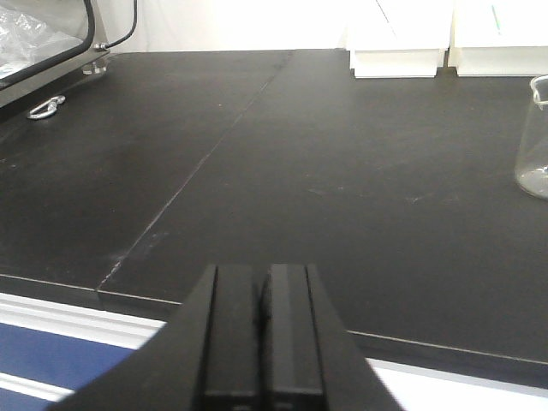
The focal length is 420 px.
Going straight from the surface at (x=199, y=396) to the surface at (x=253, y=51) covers 0.996 metres.
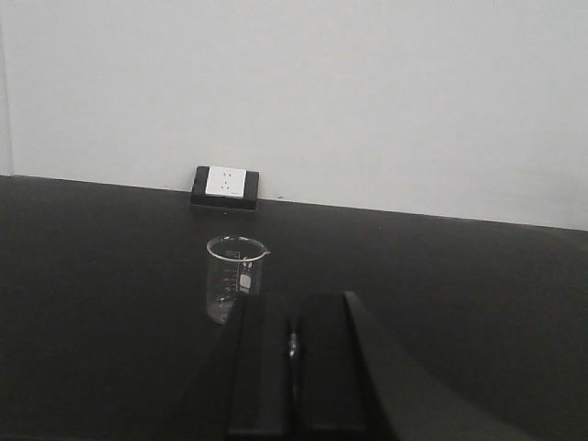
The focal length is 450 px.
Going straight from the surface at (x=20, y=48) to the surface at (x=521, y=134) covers 1.155 metres.
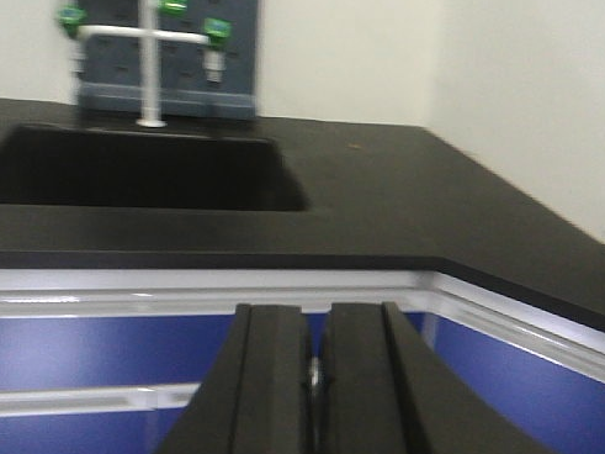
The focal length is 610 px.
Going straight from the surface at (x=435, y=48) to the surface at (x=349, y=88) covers 0.238 metres.
